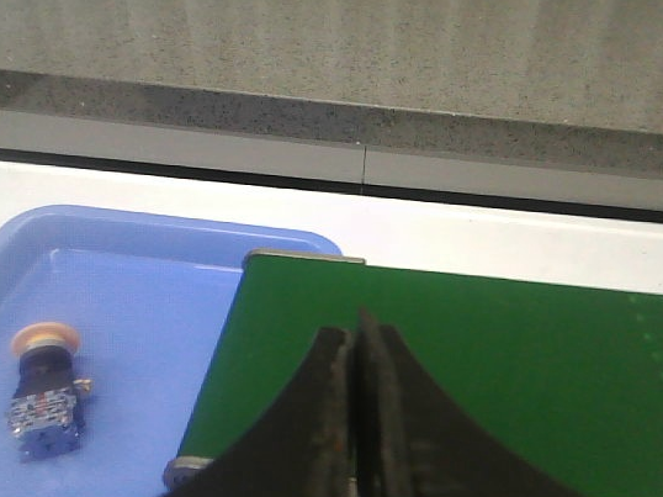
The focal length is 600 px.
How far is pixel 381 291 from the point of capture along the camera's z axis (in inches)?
14.74

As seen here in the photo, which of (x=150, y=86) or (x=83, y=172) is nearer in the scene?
(x=150, y=86)

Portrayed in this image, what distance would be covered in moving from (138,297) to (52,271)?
76 mm

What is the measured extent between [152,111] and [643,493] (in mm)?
476

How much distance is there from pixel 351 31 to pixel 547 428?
49.3 centimetres

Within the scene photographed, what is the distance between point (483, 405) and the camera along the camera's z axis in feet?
1.022

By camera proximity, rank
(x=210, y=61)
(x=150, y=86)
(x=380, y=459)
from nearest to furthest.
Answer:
(x=380, y=459) → (x=150, y=86) → (x=210, y=61)

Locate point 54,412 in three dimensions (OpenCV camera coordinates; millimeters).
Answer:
(-153, 91, 348)

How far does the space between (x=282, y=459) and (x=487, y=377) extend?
27.2 centimetres

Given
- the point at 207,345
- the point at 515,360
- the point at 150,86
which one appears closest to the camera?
the point at 515,360

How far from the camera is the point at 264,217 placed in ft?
1.789

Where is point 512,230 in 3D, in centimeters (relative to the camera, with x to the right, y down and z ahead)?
(16.1, -1.7, 53.5)

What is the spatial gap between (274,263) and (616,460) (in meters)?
0.220

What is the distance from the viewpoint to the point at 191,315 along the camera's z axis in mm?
444

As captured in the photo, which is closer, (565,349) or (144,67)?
(565,349)

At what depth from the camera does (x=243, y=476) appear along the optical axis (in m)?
0.068

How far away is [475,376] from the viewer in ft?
1.068

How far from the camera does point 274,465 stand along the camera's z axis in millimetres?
71

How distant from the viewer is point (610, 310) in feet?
1.200

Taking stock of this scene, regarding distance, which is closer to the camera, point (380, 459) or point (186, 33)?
point (380, 459)

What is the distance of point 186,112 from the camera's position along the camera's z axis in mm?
550

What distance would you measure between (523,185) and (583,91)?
0.344 feet

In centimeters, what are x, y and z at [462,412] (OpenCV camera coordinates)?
(1.8, 2.3, 8.5)
